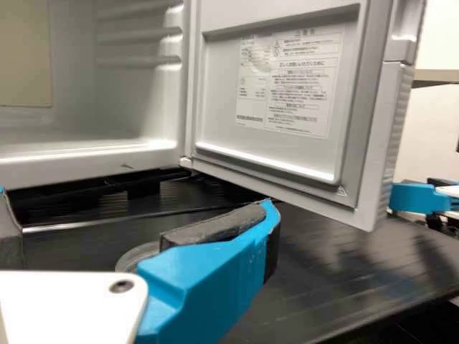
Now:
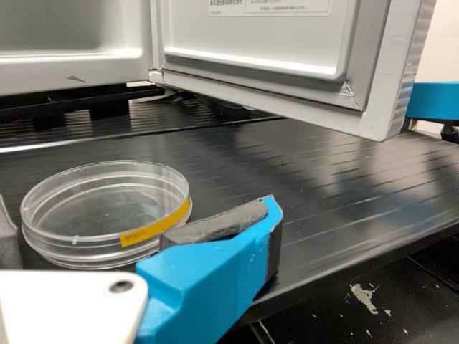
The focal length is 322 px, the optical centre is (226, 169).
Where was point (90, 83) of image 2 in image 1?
[136, 169]
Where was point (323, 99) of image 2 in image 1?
[324, 196]
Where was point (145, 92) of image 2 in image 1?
[175, 174]
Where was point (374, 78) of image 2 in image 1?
[361, 185]
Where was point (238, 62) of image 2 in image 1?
[258, 162]
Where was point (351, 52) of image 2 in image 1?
[343, 166]
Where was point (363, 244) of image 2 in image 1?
[357, 313]
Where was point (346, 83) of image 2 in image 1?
[341, 187]
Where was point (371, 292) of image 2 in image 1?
out of view
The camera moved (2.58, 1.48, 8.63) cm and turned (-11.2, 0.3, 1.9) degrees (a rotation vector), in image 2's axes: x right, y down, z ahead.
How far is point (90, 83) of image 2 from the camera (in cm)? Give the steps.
Same point in image 1: (136, 169)
Lens distortion: small
With the camera's turn undone = (136, 169) rotated by (11.2, -0.3, -1.9) degrees = (131, 108)
Shift in x = 131 - 90 = 41 px
Pixels from centre = 131 - 226 = -95 px
Depth = (focal length * move right - pixels from centre * move ahead) / shift = (322 * 2.58 - (-95) * 8.63) / 41 = (830.76 - (-819.85)) / 41 = 1650.61 / 41 = 40.3 cm
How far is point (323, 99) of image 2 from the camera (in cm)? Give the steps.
Same point in image 1: (324, 196)
Lens distortion: small
With the camera's turn undone = (324, 196) rotated by (11.2, -0.3, -1.9) degrees = (322, 130)
Shift in y = 130 - 99 = 31 px
Pixels from centre = 130 - 169 = -39 px
Depth = (focal length * move down - pixels from centre * move ahead) / shift = (322 * 1.48 - (-39) * 8.63) / 31 = (476.56 - (-336.57)) / 31 = 813.13 / 31 = 26.2 cm
